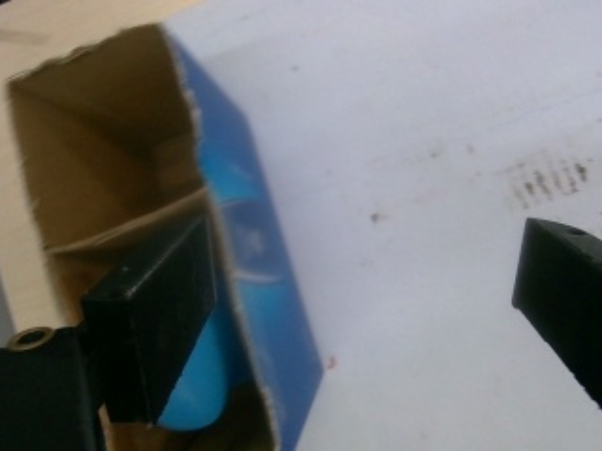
- Find the distance between the box @ column 249, row 264 and the camera. A rough figure will do.
- 25 centimetres.
- what is distance of point column 49, row 145 to the camera
A rough figure will do.
- 25 centimetres.
- Which is at less depth: point column 251, row 243 or point column 330, row 378?
- Point column 251, row 243.
- Give me the range from the camera to point column 300, row 102. A rough figure will do.
- 38 centimetres.
- Order point column 46, row 361 and point column 401, row 79 by distance to the camera: which is closest?
- Point column 46, row 361.
- what is distance between point column 251, row 243 and the box @ column 249, row 264
A rough figure will do.
- 2 centimetres.
- Camera distance of point column 40, row 243? A rough figure will do.
- 22 centimetres.
